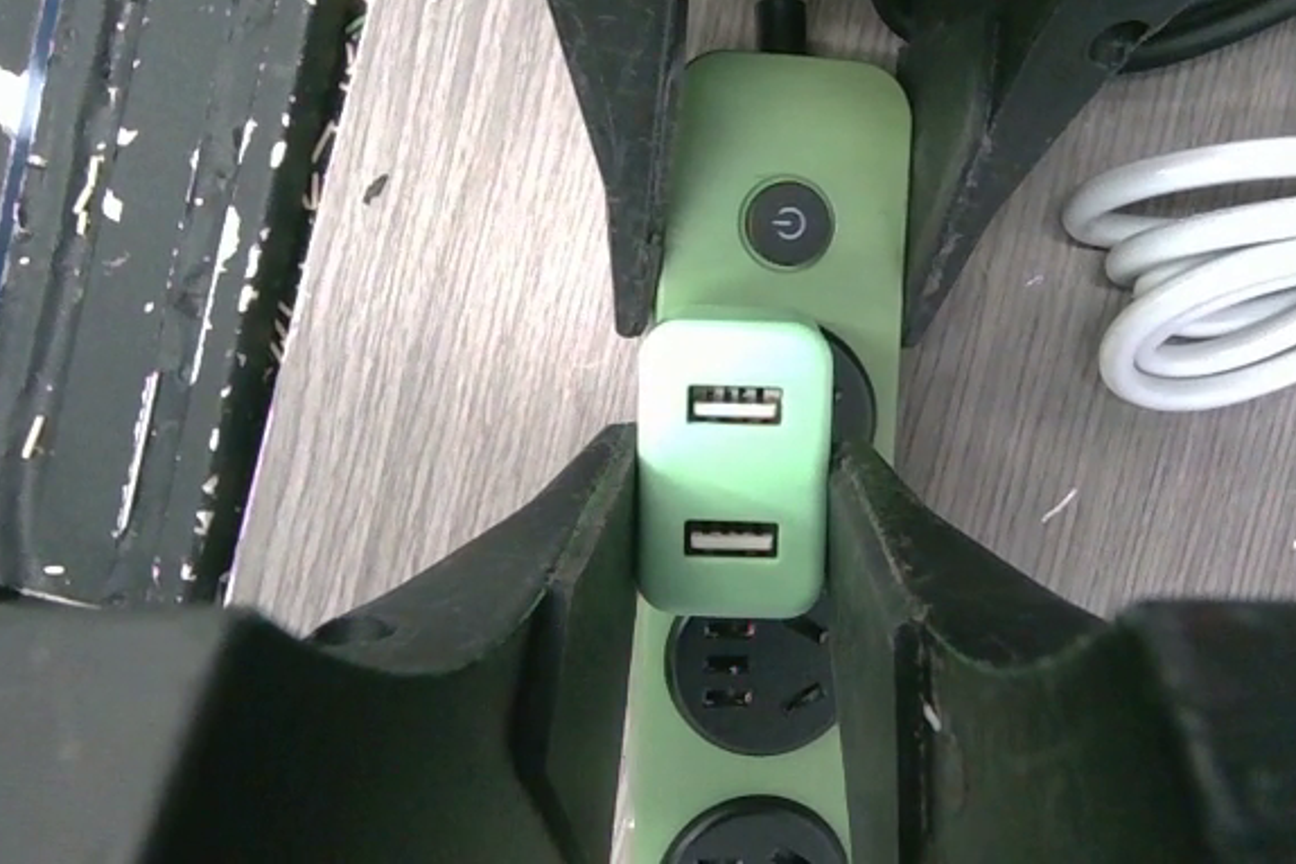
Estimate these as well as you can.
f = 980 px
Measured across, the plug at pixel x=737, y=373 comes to 2.5 cm.
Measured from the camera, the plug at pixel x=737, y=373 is 12.9 cm away.
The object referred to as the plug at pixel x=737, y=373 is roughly 4.0 cm long.
